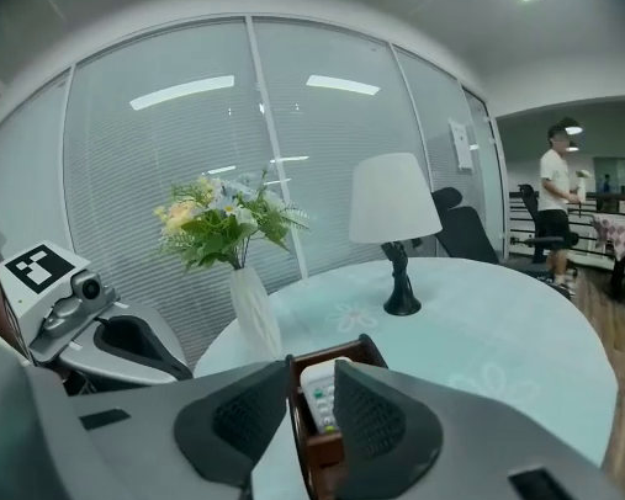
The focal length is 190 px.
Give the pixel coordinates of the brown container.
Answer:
(317,461)

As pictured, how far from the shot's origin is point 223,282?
81.0 cm

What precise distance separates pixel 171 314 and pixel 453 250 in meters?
1.489

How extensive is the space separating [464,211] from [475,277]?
32.72 inches

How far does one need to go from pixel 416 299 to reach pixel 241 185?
47.1 cm

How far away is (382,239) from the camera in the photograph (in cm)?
34.8

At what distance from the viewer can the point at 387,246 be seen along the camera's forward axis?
0.432 meters

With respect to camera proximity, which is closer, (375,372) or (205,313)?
(375,372)

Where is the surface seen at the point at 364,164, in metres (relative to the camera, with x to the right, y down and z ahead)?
(0.107, -0.180, 0.370)

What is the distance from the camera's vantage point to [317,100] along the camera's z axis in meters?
0.891

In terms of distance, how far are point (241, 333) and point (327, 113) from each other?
1.120m

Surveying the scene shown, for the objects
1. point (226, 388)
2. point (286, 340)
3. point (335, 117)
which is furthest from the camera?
point (335, 117)

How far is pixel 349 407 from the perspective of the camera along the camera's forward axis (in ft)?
0.267

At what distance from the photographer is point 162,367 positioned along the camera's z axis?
9.3 cm

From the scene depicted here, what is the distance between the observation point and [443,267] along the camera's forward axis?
632mm

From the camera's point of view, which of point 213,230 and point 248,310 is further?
point 248,310

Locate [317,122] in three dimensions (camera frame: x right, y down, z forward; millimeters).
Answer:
(28, -680, 903)

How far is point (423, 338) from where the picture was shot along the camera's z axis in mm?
320

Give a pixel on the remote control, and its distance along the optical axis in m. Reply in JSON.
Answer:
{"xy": [319, 400], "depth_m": 0.133}
